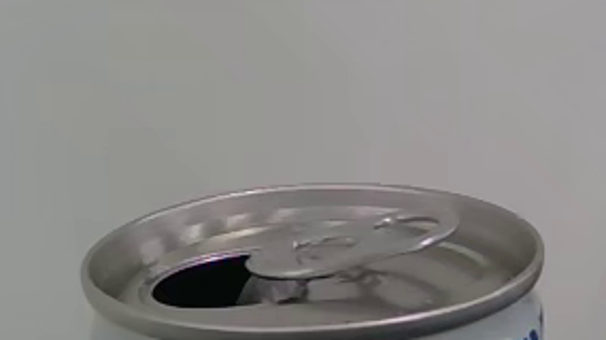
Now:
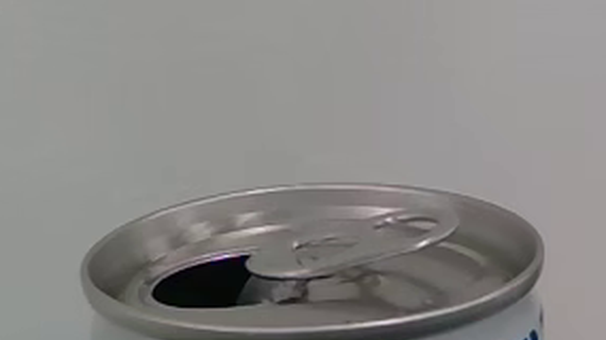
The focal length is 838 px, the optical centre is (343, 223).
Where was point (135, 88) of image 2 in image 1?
[75, 120]
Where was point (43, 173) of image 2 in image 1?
[2, 182]
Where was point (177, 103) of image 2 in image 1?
[108, 132]
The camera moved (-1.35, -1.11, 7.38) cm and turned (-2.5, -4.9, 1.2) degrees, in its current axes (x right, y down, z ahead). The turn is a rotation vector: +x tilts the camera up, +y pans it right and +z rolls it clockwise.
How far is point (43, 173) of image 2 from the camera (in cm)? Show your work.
Match in image 1: (2, 182)
Lens distortion: small
Corrected for the turn = (2, 182) rotated by (2.5, 4.9, -1.2) degrees = (81, 153)
Disparity in x = 81 - 43 = 38 px
Pixels from centre = 81 - 343 = -262 px
Depth = (focal length * move right - pixels from centre * move ahead) / disparity = (838 * (-1.35) - (-262) * 7.38) / 38 = (-1131.3 - (-1933.56)) / 38 = 802.26 / 38 = 21.1 cm
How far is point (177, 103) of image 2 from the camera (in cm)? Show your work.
Match in image 1: (108, 132)
Lens distortion: small
Corrected for the turn = (108, 132) rotated by (2.5, 4.9, -1.2) degrees = (180, 101)
Disparity in x = 180 - 177 = 3 px, too small to triangulate
Estimated depth ~ 23.1 cm
